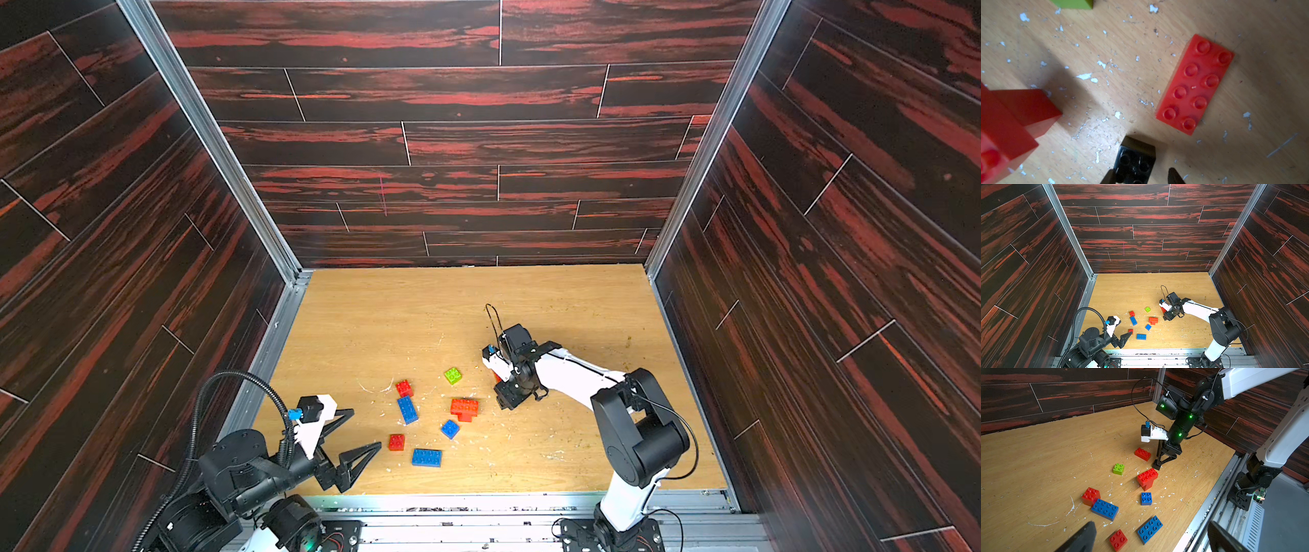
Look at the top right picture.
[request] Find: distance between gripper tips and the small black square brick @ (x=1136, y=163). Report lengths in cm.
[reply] 0.8
